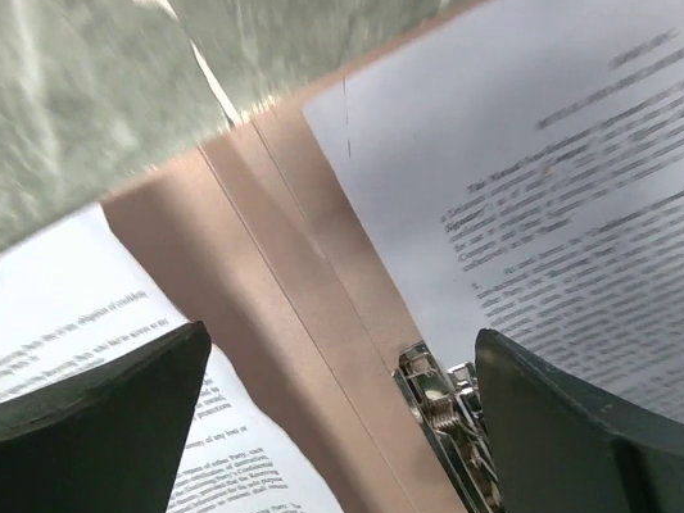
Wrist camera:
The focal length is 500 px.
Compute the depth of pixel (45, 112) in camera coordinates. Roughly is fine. 18cm
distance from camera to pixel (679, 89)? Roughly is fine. 16cm
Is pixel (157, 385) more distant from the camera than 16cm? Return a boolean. False
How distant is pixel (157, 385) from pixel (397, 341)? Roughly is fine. 10cm
